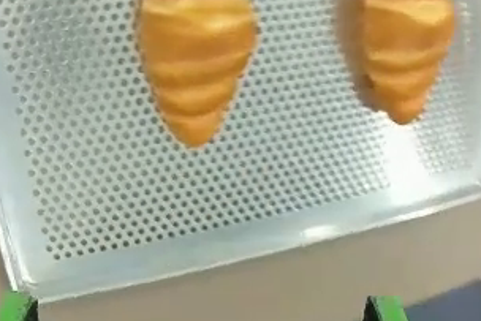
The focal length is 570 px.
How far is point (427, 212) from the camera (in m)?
0.442
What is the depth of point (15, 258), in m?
0.371
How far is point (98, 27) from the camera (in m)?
0.348
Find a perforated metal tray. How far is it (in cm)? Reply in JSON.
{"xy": [103, 203], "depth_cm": 38.0}
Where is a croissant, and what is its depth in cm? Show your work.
Pixel: (195, 13)
Edge pixels: (138, 26), (255, 26)
Apparent span = 255 - 138 = 117 px
Real span ~ 6.9 cm
Depth = focal length * real span / apparent span = 570 * 6.9 / 117 = 33.6 cm
